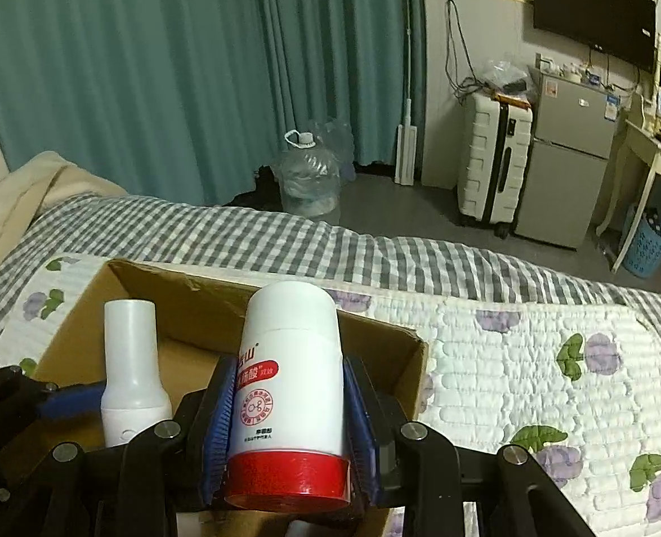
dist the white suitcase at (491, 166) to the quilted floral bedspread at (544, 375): 132.5 cm
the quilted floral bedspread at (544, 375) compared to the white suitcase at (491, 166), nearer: The quilted floral bedspread
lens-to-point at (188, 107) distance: 129.0 cm
